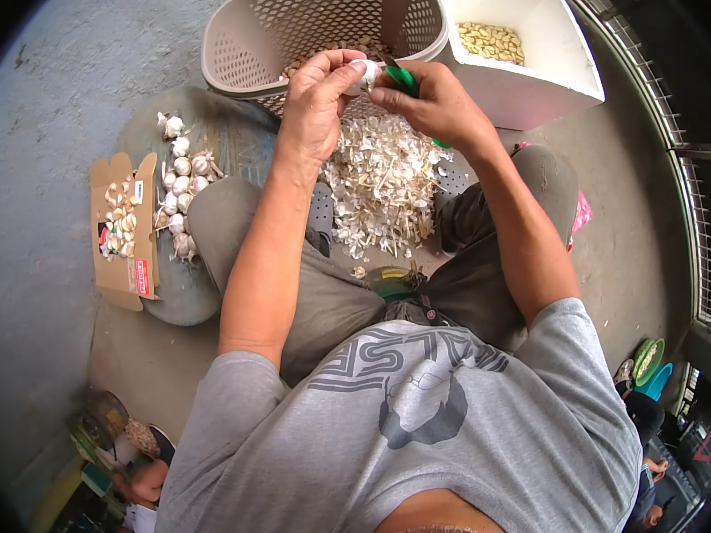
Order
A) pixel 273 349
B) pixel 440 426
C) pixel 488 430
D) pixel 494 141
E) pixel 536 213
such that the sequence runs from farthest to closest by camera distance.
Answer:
pixel 273 349 > pixel 536 213 > pixel 494 141 > pixel 440 426 > pixel 488 430

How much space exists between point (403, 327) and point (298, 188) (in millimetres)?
228

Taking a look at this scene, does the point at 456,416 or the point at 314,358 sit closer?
the point at 456,416

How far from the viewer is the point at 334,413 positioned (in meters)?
0.23

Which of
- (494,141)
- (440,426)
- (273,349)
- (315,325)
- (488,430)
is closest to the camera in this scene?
(488,430)

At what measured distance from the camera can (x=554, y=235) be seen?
25.3 centimetres

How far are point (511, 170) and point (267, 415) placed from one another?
351 mm

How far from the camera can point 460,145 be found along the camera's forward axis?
0.24 metres

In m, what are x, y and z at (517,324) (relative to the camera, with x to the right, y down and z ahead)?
(0.245, 0.086, 0.353)

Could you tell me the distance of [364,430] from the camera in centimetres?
20.8

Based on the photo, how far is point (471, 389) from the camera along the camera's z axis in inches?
9.08

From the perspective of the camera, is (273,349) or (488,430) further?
(273,349)

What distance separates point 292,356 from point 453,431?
258 mm

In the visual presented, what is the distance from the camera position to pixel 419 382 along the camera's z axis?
0.26 metres

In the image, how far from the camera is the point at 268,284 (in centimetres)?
29.4

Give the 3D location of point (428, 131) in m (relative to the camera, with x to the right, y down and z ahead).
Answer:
(0.072, -0.136, 0.242)

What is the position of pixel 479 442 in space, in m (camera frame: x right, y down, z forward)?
(0.099, 0.141, 0.168)

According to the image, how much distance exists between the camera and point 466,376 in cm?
24.8

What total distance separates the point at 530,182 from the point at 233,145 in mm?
554

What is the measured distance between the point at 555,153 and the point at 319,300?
0.41 m

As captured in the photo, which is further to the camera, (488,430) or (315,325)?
(315,325)

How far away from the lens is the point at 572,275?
254 millimetres

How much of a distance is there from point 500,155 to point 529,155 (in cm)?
13.5
